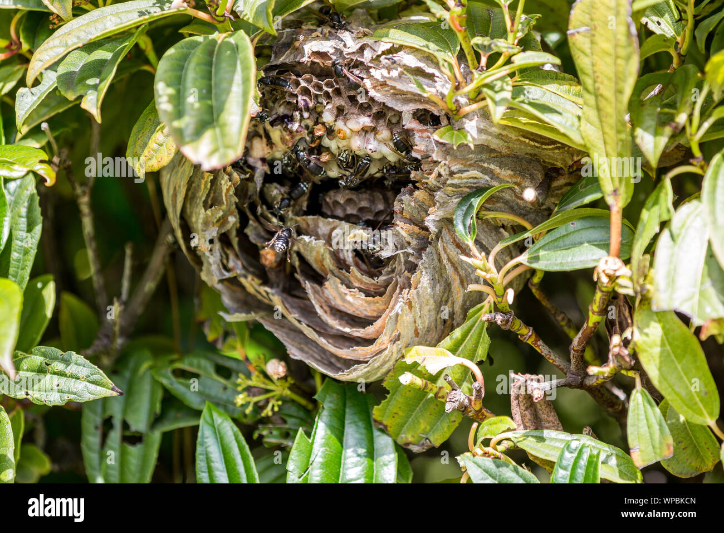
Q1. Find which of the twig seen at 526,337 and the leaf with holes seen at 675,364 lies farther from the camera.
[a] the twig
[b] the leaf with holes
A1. a

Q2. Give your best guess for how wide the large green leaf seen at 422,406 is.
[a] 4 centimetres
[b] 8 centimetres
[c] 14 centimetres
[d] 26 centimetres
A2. a

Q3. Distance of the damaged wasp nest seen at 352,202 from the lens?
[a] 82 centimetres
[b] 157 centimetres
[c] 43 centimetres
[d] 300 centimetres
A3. c

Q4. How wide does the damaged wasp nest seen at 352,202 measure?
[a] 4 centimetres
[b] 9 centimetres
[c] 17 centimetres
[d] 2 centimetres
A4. c

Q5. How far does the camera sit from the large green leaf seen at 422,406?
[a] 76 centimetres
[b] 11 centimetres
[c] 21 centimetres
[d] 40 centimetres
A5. d

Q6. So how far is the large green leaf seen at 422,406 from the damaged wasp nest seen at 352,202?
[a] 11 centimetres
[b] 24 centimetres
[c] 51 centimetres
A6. a

